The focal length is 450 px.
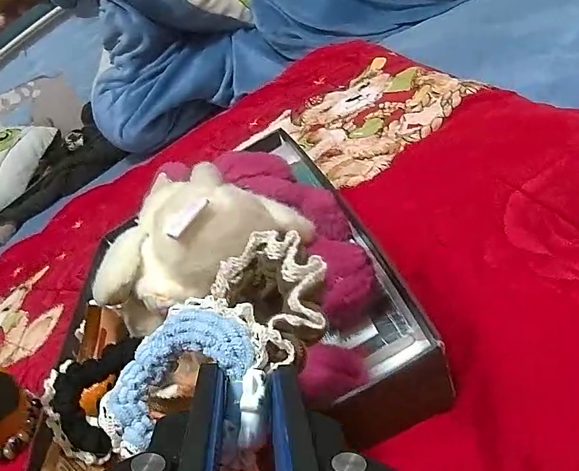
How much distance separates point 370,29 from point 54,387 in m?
0.807

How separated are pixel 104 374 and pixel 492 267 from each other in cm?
19.3

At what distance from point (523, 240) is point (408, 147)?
161 millimetres

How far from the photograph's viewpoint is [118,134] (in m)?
0.823

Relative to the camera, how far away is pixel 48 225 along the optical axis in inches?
28.24

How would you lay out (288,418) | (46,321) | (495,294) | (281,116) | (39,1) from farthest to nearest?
(39,1) → (281,116) → (46,321) → (495,294) → (288,418)

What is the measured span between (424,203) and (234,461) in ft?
0.682

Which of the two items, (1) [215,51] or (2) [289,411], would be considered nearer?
(2) [289,411]

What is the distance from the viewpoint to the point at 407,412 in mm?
157

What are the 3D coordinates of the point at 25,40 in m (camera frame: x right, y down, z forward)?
(-0.800, -0.627, 1.121)

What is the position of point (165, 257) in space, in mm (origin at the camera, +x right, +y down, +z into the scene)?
(-51, 9, 177)

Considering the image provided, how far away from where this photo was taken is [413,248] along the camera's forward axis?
24.4 cm

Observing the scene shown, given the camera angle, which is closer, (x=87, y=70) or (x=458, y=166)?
(x=458, y=166)

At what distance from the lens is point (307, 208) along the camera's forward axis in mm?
266

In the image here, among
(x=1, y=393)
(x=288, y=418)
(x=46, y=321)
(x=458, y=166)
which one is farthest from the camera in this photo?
(x=46, y=321)

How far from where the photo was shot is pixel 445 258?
226mm

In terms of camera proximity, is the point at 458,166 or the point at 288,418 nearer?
the point at 288,418

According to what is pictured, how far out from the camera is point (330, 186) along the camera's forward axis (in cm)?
28.5

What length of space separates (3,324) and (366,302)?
502mm

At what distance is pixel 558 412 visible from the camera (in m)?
0.129

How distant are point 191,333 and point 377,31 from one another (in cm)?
80.0

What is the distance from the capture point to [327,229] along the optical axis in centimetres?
25.6

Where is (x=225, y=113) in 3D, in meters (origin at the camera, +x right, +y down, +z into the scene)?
(-0.108, -0.211, 0.747)
